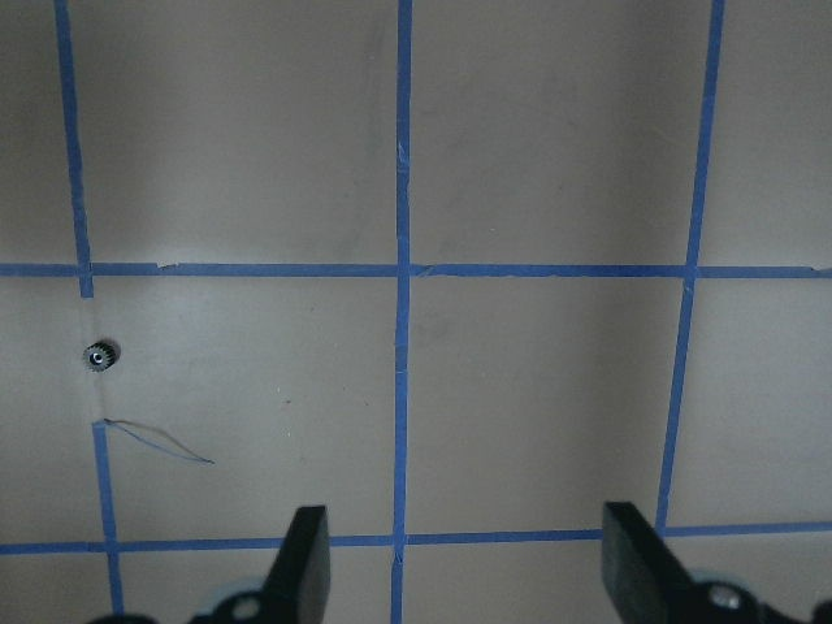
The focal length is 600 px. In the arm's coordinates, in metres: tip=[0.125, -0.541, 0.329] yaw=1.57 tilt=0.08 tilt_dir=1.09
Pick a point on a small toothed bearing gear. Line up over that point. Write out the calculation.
Small toothed bearing gear: pixel (102, 354)
Going straight down, the gripper lands at: (405, 323)
Error right in the image ≈ -0.239 m
Error up in the image ≈ -0.015 m
Image right, in the arm's axes = (cos(yaw), sin(yaw)) = (cos(1.57), sin(1.57)) = (0.001, 1.000)
Image up, in the arm's axes = (-sin(yaw), cos(yaw)) = (-1.000, 0.001)
Move = error right × image right + error up × image up = -0.239 × (0.001, 1.000) + (-0.015) × (-1.000, 0.001) = (0.015, -0.239) m
New position = tip + move = (0.125, -0.541) + (0.015, -0.239) = (0.140, -0.780) m
Distance to move = √(0.015² + (-0.239)²) = 0.239 m
Lined up to begin with (within 0.02 m)? 0.239 ≥ 0.02, so no
